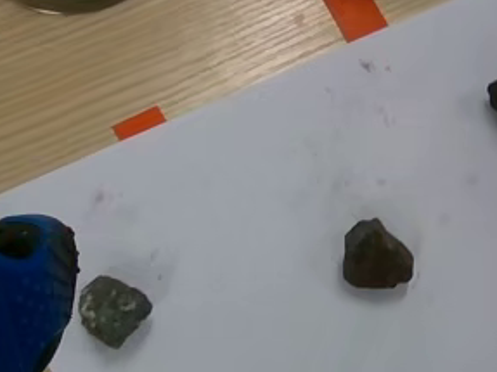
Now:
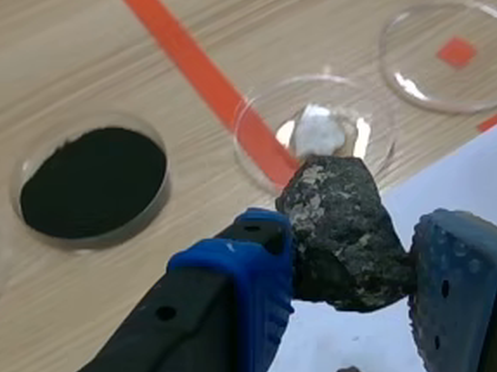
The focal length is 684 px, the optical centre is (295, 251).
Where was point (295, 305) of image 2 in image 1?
[313, 128]
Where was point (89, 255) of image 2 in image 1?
[57, 17]
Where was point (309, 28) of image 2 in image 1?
out of view
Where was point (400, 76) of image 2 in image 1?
out of view
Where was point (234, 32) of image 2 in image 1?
out of view
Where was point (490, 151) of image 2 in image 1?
out of view
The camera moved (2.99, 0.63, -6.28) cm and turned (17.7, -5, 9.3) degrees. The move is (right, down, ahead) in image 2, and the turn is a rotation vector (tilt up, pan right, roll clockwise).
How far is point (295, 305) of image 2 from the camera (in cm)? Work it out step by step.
Same point in image 1: (313, 128)
Lens distortion: small
Corrected for the turn = (313, 128) rotated by (-17.7, 5, -9.3) degrees = (370, 334)
Parallax in x = 370 - 295 = 75 px
Pixels from centre = 370 - 295 = 75 px
Depth = (focal length * move right - pixels from centre * move ahead) / parallax = (684 * 2.99 - 75 * (-6.28)) / 75 = (2045.16 - (-471)) / 75 = 2516.16 / 75 = 33.5 cm
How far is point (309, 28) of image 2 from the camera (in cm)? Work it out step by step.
Same point in image 1: out of view, so can't triangulate
Depth by eye ~ 43.2 cm
